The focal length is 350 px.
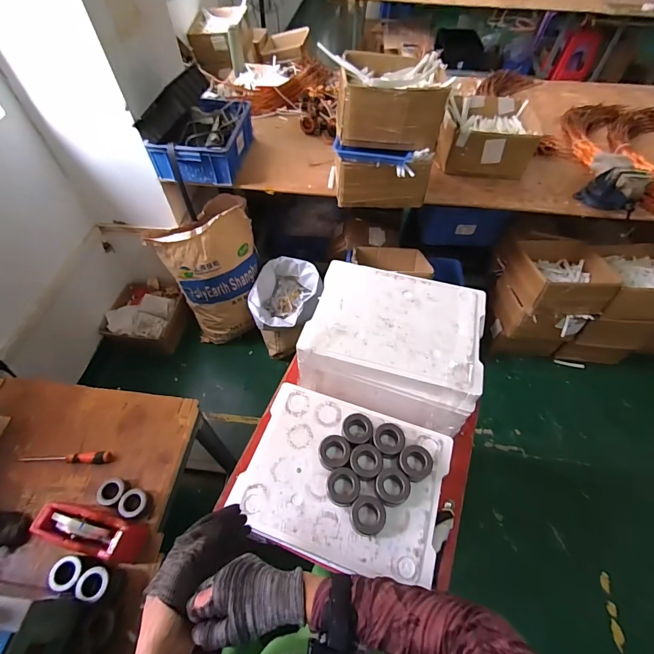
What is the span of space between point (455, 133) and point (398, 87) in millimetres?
407

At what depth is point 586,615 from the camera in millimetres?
1179

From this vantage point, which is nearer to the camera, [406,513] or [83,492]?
[406,513]

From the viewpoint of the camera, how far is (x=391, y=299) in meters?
0.81

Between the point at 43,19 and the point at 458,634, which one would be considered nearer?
the point at 458,634

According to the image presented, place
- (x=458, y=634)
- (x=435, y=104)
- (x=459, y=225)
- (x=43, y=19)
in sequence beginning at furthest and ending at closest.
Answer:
(x=459, y=225) > (x=43, y=19) > (x=435, y=104) > (x=458, y=634)

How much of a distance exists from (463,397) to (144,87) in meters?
1.42

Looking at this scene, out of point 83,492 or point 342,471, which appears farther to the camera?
point 83,492

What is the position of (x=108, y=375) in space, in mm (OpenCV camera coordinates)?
(-1059, 236, 1693)

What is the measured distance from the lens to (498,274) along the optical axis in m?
1.75

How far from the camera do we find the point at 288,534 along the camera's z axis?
2.016ft

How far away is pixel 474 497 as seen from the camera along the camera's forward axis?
4.527ft

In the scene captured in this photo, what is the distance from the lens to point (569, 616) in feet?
3.91

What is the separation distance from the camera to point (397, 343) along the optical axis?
737mm

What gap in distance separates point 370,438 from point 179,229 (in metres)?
1.22

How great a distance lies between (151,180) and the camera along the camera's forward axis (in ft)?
5.61

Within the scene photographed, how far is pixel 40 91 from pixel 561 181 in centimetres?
191.2

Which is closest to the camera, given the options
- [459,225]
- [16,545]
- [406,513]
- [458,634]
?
[458,634]

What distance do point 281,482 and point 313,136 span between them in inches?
56.67

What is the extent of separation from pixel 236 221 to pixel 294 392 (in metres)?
0.93

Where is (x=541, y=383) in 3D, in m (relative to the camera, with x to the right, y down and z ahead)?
(1.040, 0.275, 1.696)

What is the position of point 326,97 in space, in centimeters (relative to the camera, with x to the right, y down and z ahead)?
(-0.1, -106.2, 161.6)

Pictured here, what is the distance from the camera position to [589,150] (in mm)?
1444
